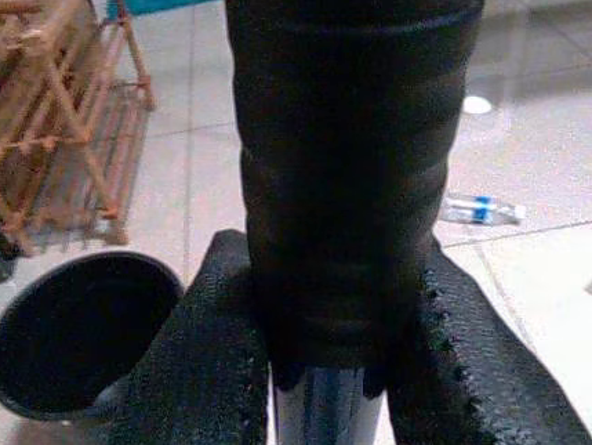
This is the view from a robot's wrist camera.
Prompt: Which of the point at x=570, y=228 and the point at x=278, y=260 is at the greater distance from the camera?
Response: The point at x=570, y=228.

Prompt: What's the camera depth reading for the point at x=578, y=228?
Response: 106.6 cm.

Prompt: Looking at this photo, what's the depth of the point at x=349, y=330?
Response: 7.0 cm.

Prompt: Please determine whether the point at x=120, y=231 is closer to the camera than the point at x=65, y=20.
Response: No.

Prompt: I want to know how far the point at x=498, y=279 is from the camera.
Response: 100.2 cm.

